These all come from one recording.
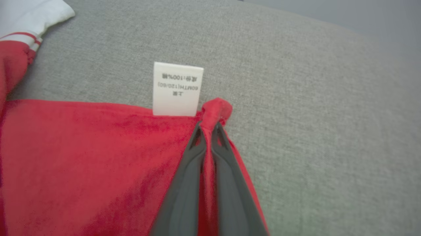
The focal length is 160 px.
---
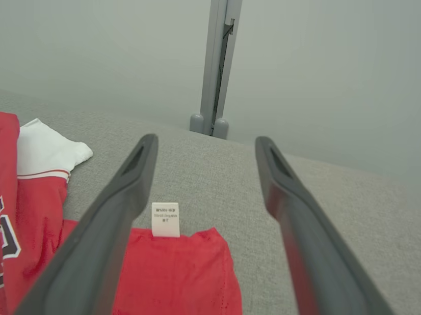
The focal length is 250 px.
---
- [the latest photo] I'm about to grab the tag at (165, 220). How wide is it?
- about 1.0 in
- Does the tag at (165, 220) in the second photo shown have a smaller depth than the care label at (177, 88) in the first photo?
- no
